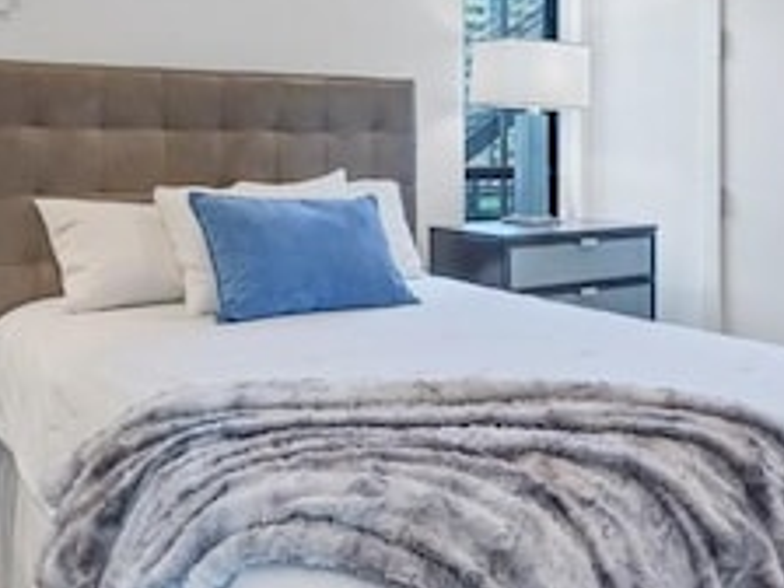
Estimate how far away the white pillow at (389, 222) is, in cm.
312.8
